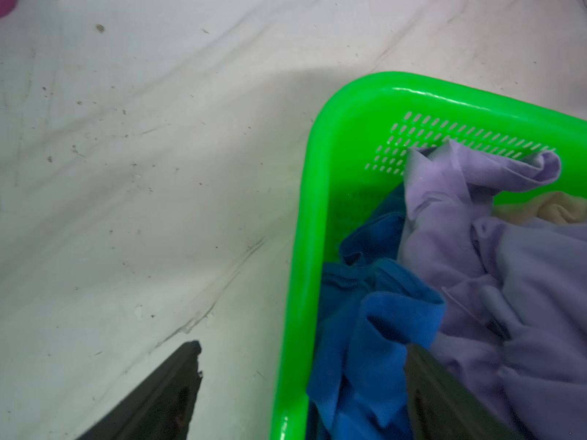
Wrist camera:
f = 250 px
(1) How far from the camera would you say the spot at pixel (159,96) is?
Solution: It's 23.4 centimeters away.
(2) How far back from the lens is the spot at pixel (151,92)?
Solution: 23.4 centimeters or so.
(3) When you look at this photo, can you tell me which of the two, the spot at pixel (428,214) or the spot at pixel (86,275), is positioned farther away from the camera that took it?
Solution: The spot at pixel (86,275) is the more distant one.
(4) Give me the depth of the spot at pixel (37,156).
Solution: About 21.5 centimeters from the camera.
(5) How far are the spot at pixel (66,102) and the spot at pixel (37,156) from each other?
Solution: Around 4.9 centimeters.
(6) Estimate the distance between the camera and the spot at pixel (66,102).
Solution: That's 22.5 centimeters.
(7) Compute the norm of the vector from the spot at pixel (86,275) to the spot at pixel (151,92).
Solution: I get 15.8 centimeters.
